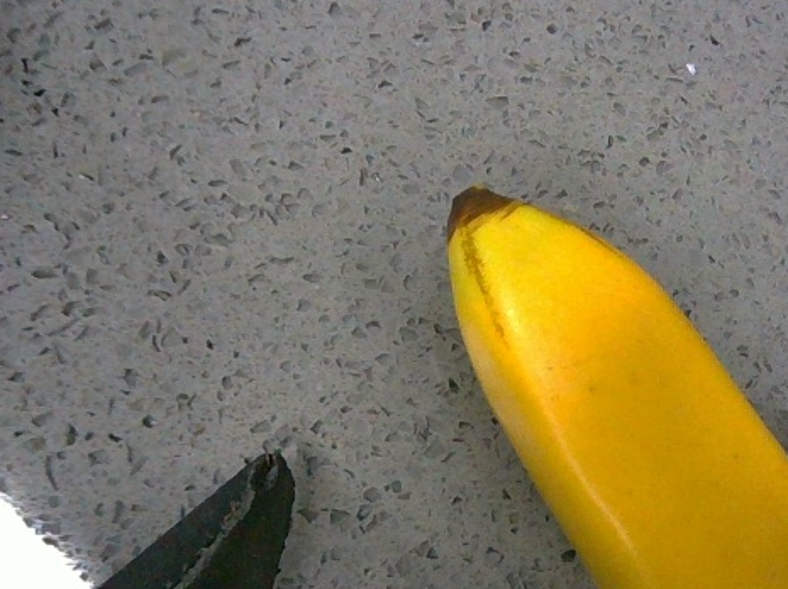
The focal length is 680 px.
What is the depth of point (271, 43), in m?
0.134
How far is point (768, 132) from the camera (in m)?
0.160
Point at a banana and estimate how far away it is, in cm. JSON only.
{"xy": [660, 459], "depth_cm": 9.6}
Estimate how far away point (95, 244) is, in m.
0.115
